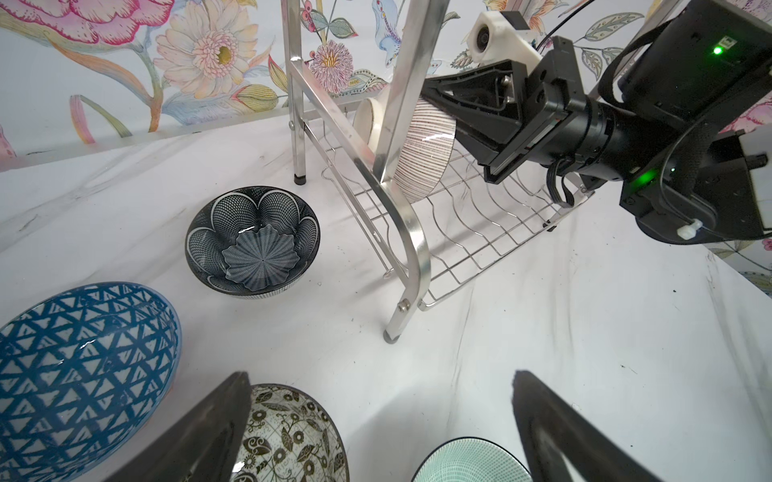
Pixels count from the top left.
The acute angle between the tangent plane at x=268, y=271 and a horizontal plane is 10°.
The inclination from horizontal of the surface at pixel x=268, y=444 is 21°.
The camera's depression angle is 54°.
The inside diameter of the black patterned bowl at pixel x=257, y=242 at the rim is 10.3 cm.
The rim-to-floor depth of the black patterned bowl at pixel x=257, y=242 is 4.3 cm.
